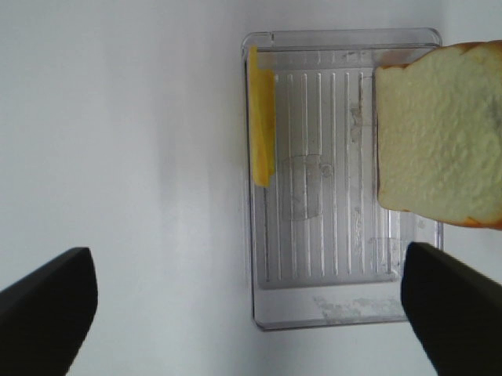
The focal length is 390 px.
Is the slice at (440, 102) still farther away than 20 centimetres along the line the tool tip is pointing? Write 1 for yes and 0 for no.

0

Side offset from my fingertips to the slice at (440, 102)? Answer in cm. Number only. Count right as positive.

11.3

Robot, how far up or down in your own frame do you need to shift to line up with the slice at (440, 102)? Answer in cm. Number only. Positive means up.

2.9

